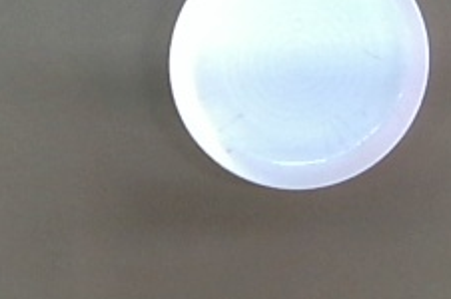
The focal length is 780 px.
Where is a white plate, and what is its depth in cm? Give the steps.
Pixel: (298, 52)
Endpoints: (170, 61), (428, 61)
Size in pixels = 428 − 170 = 258 px
Physical size ≈ 18.5 cm
Distance = focal length × physical size ÷ size in pixels = 780 × 18.5 ÷ 258 = 55.9 cm
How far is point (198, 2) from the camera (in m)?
0.544
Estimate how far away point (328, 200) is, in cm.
59.3
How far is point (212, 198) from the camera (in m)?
0.592
